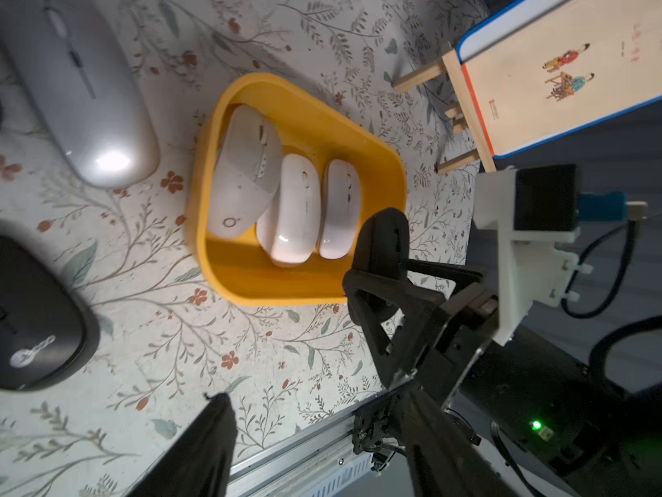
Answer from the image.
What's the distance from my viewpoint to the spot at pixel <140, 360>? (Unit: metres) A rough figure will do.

around 0.22 metres

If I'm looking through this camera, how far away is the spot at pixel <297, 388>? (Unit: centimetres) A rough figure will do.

around 34 centimetres

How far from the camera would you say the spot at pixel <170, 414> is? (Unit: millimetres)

around 239 millimetres

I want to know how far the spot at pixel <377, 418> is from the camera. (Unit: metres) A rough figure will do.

around 0.46 metres

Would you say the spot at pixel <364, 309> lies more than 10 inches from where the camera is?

no

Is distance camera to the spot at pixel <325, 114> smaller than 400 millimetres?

yes

